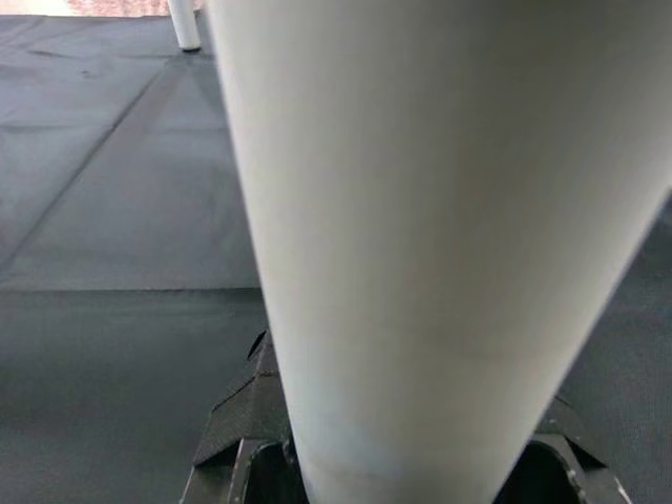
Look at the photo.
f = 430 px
Prompt: Give me the range from the camera to pixel (89,269). Use a full sentence.
Response: The depth of pixel (89,269) is 0.229 meters.

Prompt: Depth to pixel (461,390), please. Use a full sentence.
Response: Pixel (461,390) has a depth from the camera of 0.061 meters.

Prompt: what is distance of pixel (109,236) to the camera
Use a full sentence.
Response: The camera is separated from pixel (109,236) by 0.247 meters.

Prompt: Determine whether pixel (96,190) is positioned farther from the camera than pixel (260,371). Yes or no?
Response: yes

Prompt: Give an estimate of the distance between pixel (89,269) and pixel (109,236). Use a full sentence.
Response: The distance separating pixel (89,269) and pixel (109,236) is roughly 0.026 meters.

